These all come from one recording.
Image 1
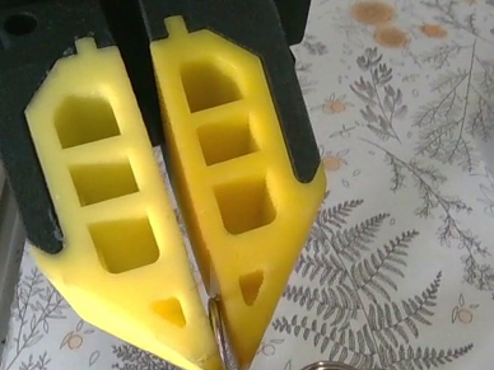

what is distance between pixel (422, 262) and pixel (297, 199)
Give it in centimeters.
About 21.4 cm apart.

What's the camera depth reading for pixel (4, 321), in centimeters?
I'd estimate 25.7 cm.

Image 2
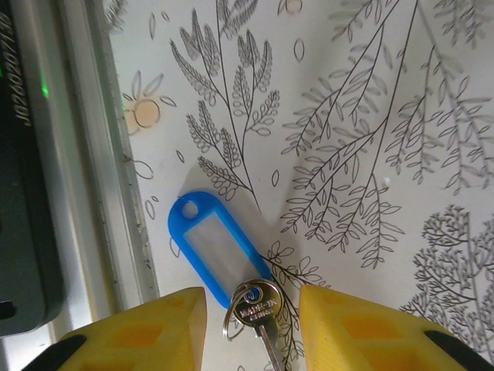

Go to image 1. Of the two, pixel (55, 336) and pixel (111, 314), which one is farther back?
That's pixel (55, 336).

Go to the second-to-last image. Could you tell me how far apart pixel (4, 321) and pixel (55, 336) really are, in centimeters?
That's roughly 3.2 cm.

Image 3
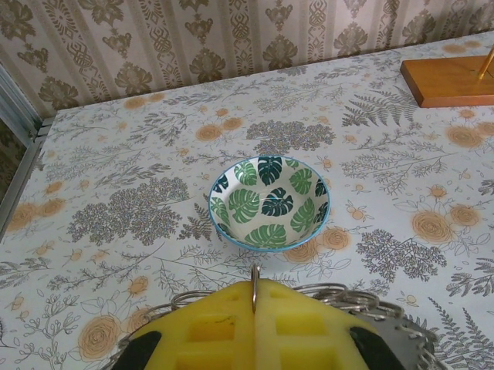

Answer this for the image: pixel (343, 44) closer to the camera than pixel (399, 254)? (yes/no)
no

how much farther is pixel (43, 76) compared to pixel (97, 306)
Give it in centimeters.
22.7 cm, approximately.

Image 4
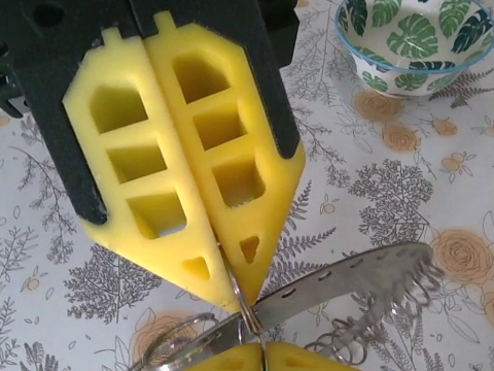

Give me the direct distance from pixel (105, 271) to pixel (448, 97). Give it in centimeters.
Somewhere around 30.7 cm.

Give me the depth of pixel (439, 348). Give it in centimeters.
About 21.8 cm.

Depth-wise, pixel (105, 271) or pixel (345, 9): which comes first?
Pixel (105, 271) is closest.

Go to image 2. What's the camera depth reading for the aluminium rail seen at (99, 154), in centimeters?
11.7 cm.

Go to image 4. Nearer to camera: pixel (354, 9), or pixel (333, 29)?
Pixel (354, 9), it seems.

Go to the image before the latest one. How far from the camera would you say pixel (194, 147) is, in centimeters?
Approximately 45.4 cm.

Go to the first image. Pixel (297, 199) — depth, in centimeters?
Depth: 9.2 cm.

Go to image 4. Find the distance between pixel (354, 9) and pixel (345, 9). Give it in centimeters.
Around 1.4 cm.

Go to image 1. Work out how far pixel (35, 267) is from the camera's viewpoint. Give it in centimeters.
Close to 27.8 cm.

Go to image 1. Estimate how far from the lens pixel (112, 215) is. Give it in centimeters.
The camera is 8.6 cm from pixel (112, 215).

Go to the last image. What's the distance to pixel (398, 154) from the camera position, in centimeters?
30.7 cm, roughly.

